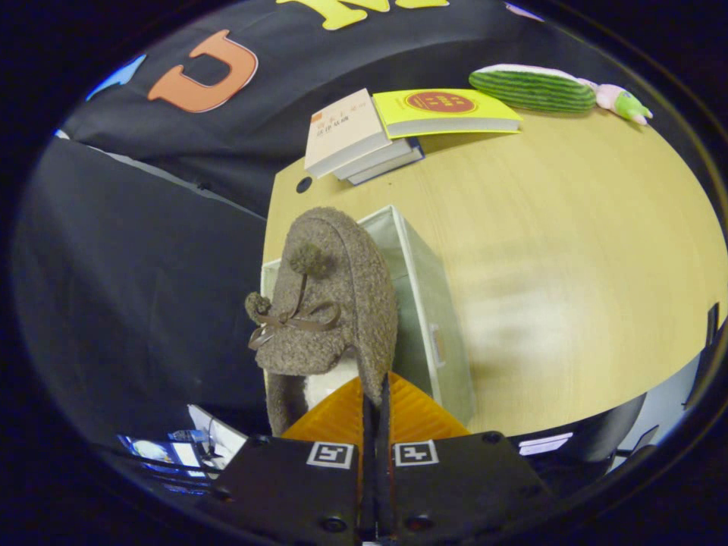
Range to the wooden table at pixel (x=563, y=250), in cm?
The camera is 26.4 cm from the wooden table at pixel (x=563, y=250).
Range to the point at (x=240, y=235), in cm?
The camera is 90.0 cm from the point at (x=240, y=235).
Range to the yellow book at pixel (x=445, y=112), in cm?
The camera is 32.8 cm from the yellow book at pixel (x=445, y=112).
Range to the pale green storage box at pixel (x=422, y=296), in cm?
The camera is 18.7 cm from the pale green storage box at pixel (x=422, y=296).
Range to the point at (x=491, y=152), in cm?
The camera is 34.9 cm from the point at (x=491, y=152).
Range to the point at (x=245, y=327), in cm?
The camera is 91.4 cm from the point at (x=245, y=327).
